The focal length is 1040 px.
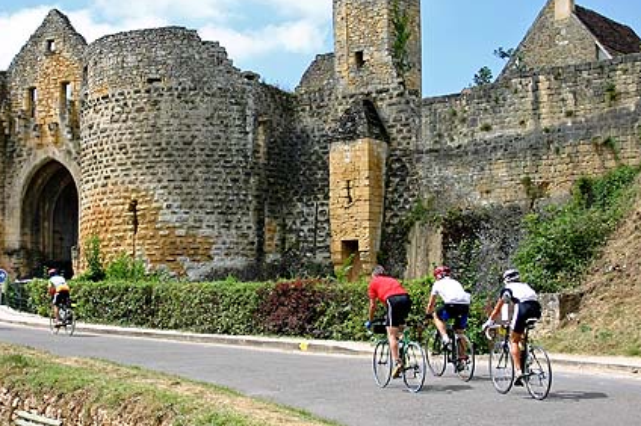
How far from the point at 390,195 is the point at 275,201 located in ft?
12.1

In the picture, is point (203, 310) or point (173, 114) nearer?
point (203, 310)

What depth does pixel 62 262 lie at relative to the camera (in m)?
37.7

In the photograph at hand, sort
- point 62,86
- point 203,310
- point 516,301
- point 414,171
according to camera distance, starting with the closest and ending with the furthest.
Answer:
point 516,301 → point 203,310 → point 414,171 → point 62,86

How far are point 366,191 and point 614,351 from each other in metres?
11.3

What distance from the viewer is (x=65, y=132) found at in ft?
113

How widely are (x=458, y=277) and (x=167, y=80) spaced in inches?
392

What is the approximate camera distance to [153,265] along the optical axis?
27.7 meters

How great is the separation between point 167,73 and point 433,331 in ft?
47.0

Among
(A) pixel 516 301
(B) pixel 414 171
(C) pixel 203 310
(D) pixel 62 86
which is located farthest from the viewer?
(D) pixel 62 86

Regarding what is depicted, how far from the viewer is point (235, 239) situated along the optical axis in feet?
92.7

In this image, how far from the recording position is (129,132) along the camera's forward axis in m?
28.7

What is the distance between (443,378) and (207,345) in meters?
7.33

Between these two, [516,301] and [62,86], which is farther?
[62,86]

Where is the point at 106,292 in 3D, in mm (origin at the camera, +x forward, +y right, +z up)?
(25489, -5283, -1960)

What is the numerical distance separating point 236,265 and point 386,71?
6.52 m

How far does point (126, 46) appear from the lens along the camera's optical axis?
95.7 feet

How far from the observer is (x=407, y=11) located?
27.7m

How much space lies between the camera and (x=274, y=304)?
21283 mm

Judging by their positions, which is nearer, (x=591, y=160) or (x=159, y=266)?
(x=591, y=160)

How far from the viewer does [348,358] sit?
56.9ft

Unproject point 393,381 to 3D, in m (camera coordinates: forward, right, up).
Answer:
(13.67, 0.96, -2.21)

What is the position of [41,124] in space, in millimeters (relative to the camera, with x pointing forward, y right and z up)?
(34987, -9464, 3006)
